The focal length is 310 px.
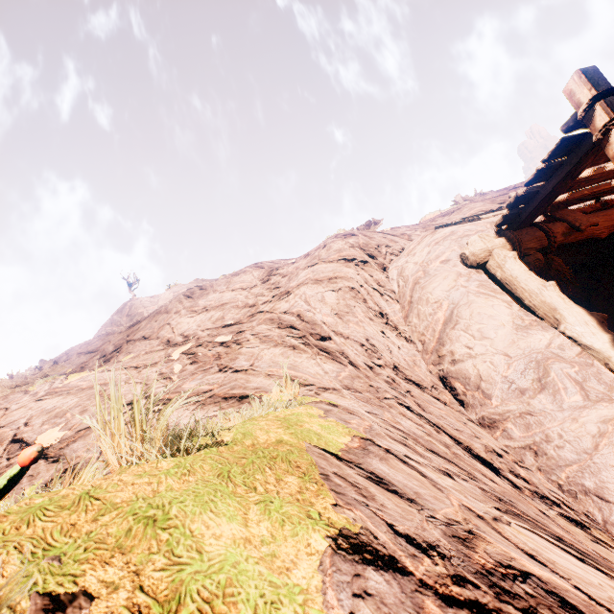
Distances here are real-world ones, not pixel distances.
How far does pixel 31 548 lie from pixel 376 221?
36.5 ft

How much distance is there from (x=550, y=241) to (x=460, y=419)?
3331 millimetres

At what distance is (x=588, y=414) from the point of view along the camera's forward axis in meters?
2.88

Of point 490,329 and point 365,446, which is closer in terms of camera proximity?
point 365,446

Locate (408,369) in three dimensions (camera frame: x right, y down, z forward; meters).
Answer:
(1.43, 0.89, 4.33)

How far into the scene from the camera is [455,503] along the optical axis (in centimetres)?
128

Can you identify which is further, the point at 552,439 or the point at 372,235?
the point at 372,235

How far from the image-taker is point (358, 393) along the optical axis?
10.4 feet

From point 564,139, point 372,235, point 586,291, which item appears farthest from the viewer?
point 586,291

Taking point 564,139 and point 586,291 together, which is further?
point 586,291

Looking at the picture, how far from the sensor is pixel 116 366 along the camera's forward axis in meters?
5.75

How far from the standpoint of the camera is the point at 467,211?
8.53 metres

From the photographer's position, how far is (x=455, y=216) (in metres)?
8.77

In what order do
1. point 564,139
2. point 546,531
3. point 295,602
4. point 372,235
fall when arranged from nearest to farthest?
1. point 295,602
2. point 546,531
3. point 564,139
4. point 372,235

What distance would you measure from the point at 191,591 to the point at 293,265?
7740 mm

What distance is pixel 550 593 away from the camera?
88 centimetres

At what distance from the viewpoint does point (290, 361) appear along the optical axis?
12.7 ft

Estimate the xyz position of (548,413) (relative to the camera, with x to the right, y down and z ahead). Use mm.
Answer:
(2436, 1080, 3100)

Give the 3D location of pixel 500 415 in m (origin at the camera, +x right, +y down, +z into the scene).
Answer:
(2.15, 1.21, 3.42)

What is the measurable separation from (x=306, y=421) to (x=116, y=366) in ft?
17.9

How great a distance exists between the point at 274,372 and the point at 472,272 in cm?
349

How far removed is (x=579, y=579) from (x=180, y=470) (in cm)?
143

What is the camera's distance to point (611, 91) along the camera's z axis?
9.28 ft
